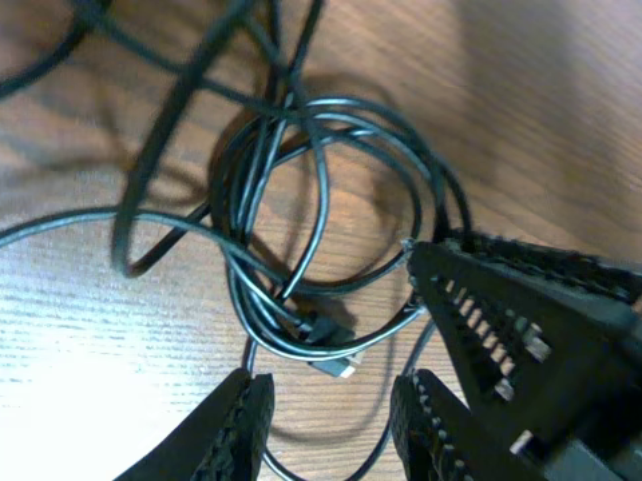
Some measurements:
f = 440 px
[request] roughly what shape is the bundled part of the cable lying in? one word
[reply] Loop
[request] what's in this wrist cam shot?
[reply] A tangled dark cable lies on a wood-grain surface, with black ridged gripper parts reaching in from the right and bottom.
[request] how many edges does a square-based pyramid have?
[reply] Eight edges
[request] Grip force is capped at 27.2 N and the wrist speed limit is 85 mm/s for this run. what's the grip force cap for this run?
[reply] The grip force cap is 27.2 N.
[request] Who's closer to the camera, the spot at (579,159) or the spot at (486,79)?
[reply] The spot at (486,79)
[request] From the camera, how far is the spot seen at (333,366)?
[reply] Around 0.218 meters
